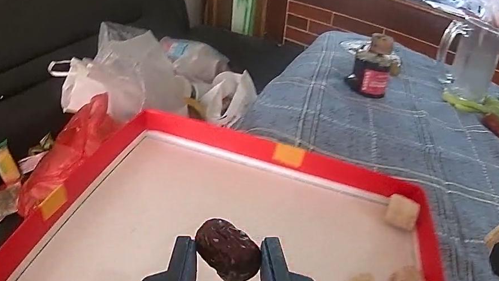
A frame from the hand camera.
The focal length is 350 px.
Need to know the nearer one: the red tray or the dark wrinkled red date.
dark wrinkled red date

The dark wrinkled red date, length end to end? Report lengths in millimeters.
26

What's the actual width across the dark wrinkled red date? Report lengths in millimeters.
17

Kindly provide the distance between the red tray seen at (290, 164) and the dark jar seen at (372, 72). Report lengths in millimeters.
247

